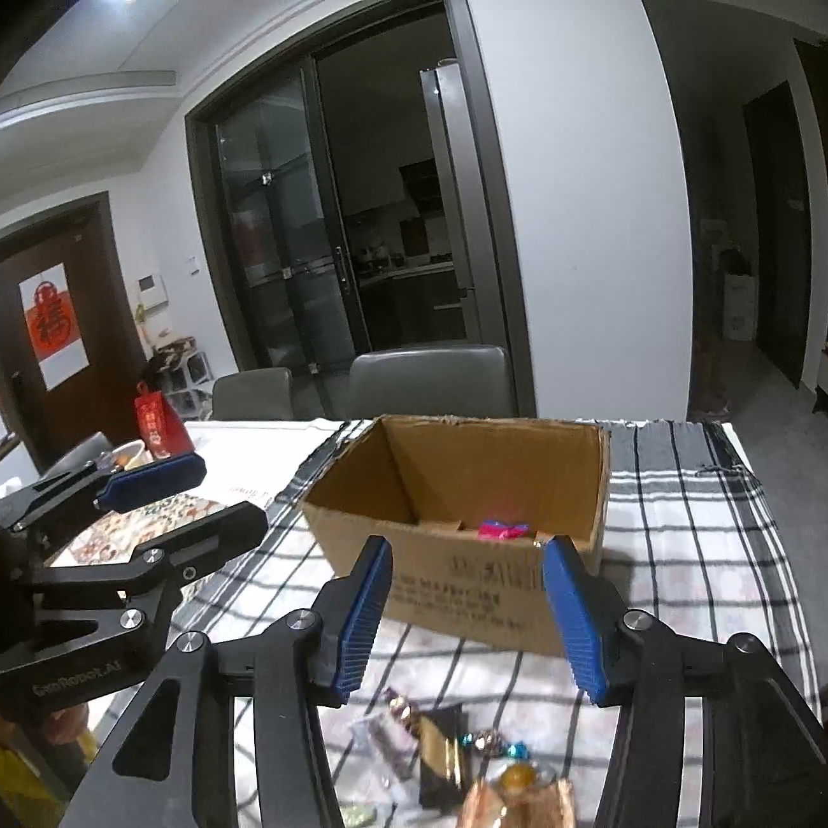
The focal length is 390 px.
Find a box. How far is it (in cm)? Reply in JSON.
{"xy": [418, 481], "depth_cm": 43.9}
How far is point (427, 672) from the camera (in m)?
0.305
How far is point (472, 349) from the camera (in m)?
0.739
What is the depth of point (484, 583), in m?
0.258
